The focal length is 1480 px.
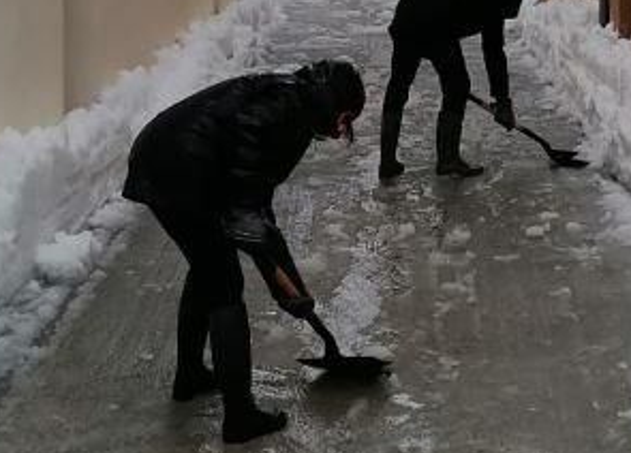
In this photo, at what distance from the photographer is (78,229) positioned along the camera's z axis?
7589 mm

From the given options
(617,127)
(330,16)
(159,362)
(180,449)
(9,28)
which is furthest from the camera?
(330,16)

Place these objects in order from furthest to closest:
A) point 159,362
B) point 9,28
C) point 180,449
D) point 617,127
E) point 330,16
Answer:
point 330,16 → point 617,127 → point 9,28 → point 159,362 → point 180,449

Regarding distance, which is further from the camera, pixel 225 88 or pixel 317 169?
pixel 317 169

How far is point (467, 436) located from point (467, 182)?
431 centimetres

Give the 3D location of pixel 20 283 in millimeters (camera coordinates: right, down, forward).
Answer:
(-1266, 242, 6532)

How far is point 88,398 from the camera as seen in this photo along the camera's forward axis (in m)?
5.26

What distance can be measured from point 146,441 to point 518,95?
8.35m

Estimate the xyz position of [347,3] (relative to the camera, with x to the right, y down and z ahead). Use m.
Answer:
(0.46, -3.23, 21.36)

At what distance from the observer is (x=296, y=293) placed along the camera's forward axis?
4829 mm

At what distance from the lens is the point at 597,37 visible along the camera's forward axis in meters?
12.3

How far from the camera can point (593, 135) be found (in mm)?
10092

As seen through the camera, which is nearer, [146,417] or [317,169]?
[146,417]

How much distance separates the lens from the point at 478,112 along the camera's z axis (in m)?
11.8

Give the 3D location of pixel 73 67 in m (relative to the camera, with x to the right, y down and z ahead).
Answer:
(-1.41, -0.94, 8.81)

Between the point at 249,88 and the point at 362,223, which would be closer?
the point at 249,88

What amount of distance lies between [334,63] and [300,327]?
4.91 feet

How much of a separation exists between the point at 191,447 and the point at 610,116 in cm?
562

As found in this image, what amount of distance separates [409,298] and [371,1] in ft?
50.4

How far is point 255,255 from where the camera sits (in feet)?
15.6

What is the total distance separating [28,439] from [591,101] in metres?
6.82

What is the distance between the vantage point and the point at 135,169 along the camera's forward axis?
488cm

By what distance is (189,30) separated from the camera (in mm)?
12677
